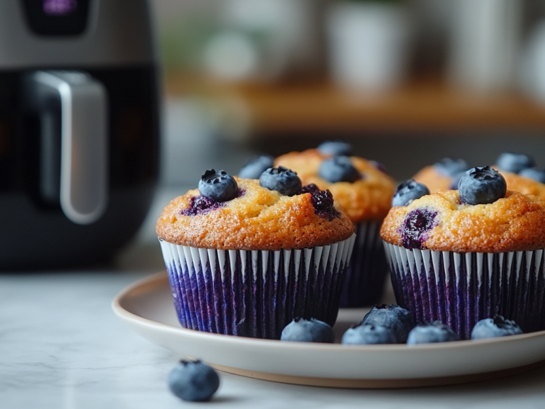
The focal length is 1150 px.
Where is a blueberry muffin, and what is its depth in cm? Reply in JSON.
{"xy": [255, 253], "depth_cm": 40.9}
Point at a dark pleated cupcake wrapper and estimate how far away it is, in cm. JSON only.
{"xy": [255, 286], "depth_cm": 41.2}
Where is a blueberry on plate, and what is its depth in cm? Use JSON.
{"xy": [308, 331], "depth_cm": 37.8}
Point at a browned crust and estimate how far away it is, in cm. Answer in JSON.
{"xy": [252, 223], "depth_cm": 40.9}
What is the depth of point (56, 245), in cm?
50.8
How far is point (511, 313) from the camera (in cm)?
40.8
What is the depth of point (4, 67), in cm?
49.0
